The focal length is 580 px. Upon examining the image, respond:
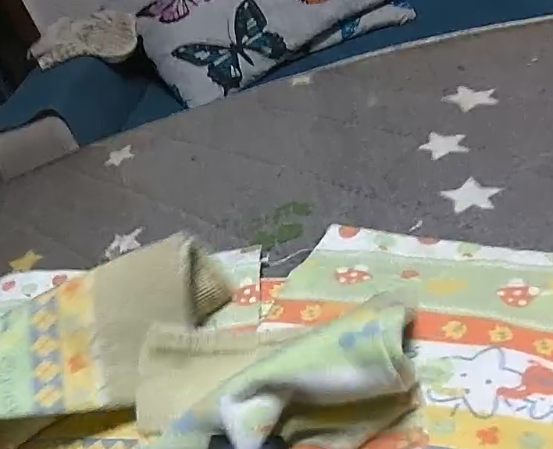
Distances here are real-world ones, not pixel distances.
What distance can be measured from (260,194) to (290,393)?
0.16m

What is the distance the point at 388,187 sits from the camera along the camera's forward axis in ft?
0.87

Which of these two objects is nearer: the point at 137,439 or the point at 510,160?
the point at 137,439

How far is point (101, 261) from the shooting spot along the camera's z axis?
0.972ft

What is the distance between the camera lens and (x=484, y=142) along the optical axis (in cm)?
27.0

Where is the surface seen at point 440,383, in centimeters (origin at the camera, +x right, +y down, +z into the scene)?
(5.1, 4.7, 16.8)

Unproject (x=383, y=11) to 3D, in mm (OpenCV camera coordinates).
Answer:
(249, -501, 1276)

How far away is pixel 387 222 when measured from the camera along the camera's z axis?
0.25 meters

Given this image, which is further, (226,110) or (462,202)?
(226,110)

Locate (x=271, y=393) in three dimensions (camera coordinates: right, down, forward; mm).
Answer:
(-1, 44, 147)

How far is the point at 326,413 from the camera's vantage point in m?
0.16

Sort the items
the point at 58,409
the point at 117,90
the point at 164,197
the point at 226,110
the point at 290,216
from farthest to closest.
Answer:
the point at 117,90 > the point at 226,110 > the point at 164,197 > the point at 290,216 > the point at 58,409

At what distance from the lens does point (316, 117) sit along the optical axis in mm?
341

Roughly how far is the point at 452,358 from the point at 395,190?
10.5cm

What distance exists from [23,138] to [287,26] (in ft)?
2.01

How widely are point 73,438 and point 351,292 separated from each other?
0.393 ft

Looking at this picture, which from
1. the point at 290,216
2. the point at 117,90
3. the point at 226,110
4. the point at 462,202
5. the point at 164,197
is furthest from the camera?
the point at 117,90

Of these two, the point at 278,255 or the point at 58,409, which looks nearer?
the point at 58,409

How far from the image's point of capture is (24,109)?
1105mm

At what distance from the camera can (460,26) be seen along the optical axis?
1191 millimetres

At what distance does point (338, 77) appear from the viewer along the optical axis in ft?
1.24

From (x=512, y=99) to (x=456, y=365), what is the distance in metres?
0.18
